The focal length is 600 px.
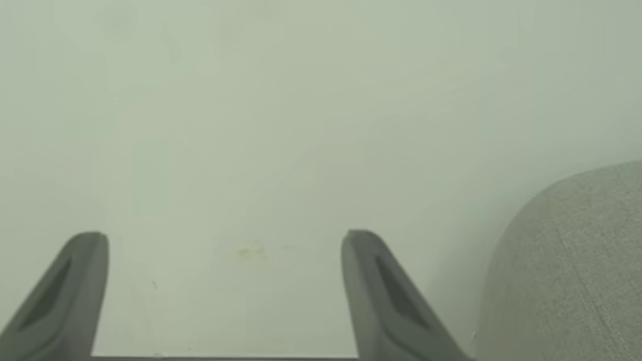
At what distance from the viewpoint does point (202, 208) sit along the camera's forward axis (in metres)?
0.63

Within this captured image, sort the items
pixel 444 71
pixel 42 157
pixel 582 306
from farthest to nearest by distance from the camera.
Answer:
1. pixel 42 157
2. pixel 444 71
3. pixel 582 306

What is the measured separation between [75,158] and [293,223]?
244 millimetres

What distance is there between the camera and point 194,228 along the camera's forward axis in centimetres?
64.0

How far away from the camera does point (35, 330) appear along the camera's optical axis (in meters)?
0.08

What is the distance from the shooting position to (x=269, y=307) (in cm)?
68.0

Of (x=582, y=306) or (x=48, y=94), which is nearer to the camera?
(x=582, y=306)

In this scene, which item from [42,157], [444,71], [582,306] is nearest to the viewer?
[582,306]

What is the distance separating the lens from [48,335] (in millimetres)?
80

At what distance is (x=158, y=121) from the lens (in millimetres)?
586

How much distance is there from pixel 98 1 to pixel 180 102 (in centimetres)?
11.6

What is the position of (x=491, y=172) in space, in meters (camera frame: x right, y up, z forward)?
(0.156, 0.007, 0.573)

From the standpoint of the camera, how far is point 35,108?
0.59m

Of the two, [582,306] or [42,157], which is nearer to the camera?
[582,306]

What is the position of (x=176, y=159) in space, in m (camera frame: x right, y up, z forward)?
(-0.149, 0.022, 0.603)

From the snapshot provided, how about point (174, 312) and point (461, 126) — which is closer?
point (461, 126)

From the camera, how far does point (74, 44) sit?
0.56 metres

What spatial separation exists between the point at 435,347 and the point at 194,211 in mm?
566

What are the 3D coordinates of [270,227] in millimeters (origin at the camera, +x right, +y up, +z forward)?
(-54, -49, 630)

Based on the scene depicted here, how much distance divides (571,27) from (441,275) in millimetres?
264

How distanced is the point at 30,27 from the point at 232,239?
29.2 centimetres

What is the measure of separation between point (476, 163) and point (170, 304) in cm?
38.3

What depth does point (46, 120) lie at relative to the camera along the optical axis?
23.52 inches
